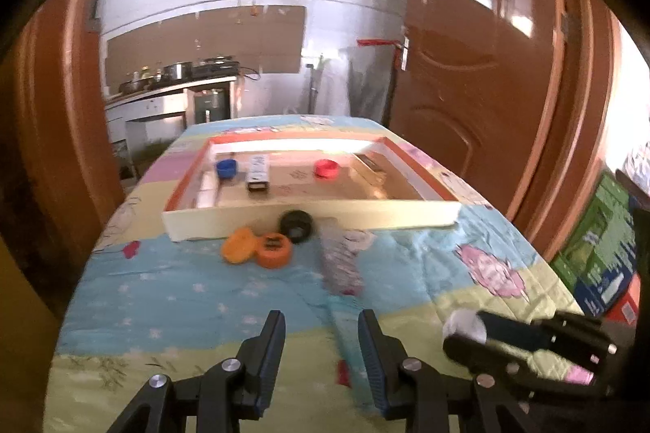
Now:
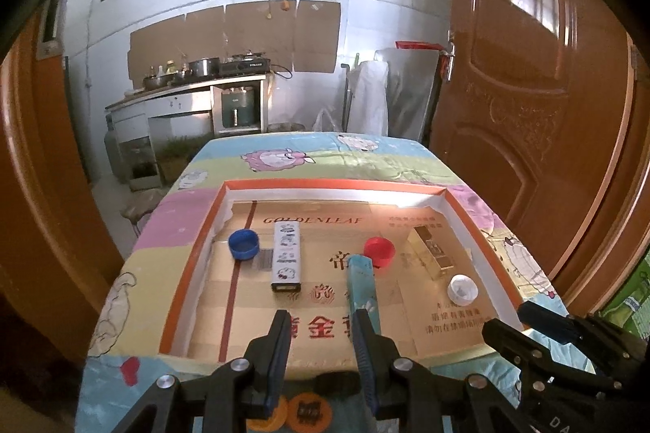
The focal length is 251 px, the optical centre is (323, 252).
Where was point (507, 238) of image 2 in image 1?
[444, 173]
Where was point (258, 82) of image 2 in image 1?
[228, 84]
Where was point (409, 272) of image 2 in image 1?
[352, 181]
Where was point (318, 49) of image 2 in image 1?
[284, 51]
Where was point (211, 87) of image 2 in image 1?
[184, 90]
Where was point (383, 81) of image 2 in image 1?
[345, 76]
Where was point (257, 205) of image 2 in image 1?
[235, 154]
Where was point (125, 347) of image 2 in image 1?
[127, 237]
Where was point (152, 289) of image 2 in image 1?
[153, 203]
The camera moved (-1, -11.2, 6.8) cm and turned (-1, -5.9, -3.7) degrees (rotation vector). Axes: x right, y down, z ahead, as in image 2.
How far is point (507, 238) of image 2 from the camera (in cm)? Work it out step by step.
Same point in image 1: (444, 173)
Lens distortion: too large to triangulate
Estimated depth: about 30.0 cm
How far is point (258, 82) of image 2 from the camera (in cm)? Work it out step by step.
Same point in image 1: (228, 84)
Lens distortion: too large to triangulate
Estimated depth: about 126.8 cm
